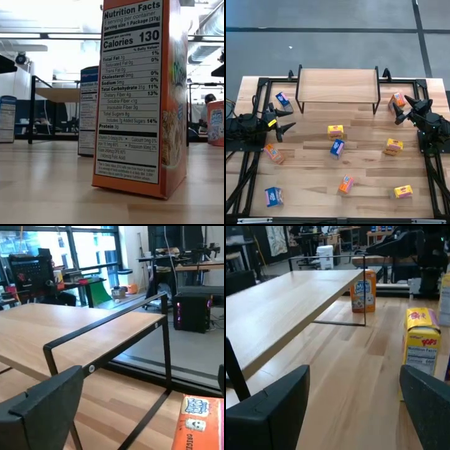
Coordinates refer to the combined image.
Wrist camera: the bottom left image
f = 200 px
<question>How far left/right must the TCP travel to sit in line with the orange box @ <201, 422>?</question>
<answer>1.5 inches right.</answer>
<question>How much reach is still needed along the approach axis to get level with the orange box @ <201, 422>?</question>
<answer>Around 0.7 inches.</answer>
